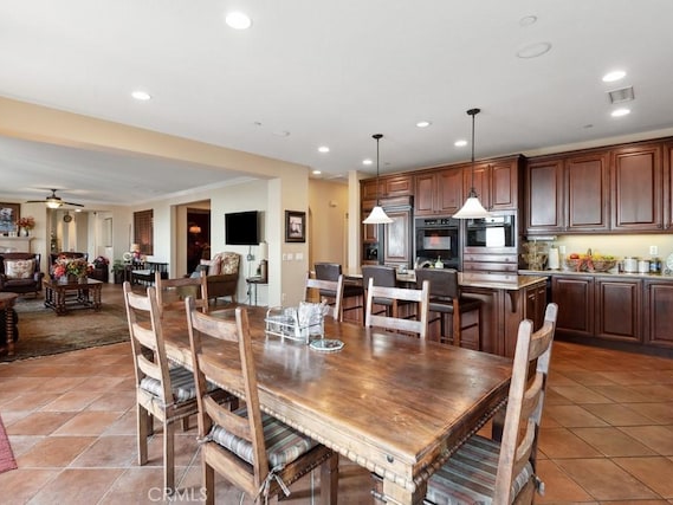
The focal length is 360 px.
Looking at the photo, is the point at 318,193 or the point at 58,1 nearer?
the point at 58,1

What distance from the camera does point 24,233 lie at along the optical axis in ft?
30.6

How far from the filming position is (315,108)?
3638mm

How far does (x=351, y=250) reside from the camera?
6.68 metres

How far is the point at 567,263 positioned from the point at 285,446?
5052mm

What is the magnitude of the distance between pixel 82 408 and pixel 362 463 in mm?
2685

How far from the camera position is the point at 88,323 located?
5306 mm

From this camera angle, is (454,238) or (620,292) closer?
(620,292)

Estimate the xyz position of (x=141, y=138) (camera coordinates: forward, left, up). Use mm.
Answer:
(4185, 2353, 1368)

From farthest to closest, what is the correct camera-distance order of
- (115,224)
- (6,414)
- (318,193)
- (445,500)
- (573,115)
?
1. (115,224)
2. (318,193)
3. (573,115)
4. (6,414)
5. (445,500)

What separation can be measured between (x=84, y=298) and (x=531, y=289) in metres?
7.62

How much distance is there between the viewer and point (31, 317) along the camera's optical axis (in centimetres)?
566

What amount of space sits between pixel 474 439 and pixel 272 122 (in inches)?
144

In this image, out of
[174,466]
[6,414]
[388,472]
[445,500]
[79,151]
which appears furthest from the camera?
[79,151]

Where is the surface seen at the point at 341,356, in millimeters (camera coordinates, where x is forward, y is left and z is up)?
(1616, -19, -471)

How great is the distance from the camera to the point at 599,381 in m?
3.39

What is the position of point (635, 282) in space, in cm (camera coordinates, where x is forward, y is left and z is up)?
(424, -342, -34)

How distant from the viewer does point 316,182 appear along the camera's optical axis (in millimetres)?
7488

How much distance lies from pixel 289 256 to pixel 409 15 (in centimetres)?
435

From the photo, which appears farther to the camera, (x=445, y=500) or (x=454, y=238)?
(x=454, y=238)

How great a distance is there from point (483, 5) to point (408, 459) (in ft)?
7.83

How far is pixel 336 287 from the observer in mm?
2548

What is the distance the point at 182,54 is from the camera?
258cm
